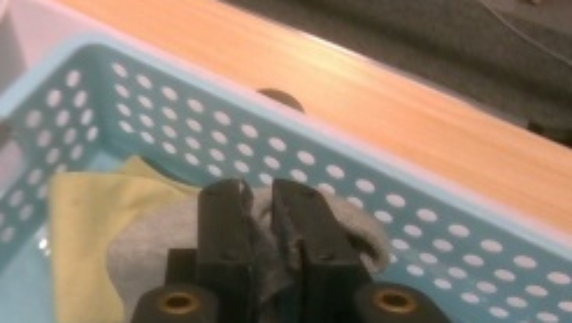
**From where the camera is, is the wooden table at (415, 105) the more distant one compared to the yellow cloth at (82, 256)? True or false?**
true

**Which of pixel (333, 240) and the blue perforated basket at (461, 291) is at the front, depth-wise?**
pixel (333, 240)

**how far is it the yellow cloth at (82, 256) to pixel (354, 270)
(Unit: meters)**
0.194

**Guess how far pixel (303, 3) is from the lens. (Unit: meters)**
1.414

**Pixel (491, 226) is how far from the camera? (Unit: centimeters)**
22.9

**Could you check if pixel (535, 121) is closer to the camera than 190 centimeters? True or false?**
true

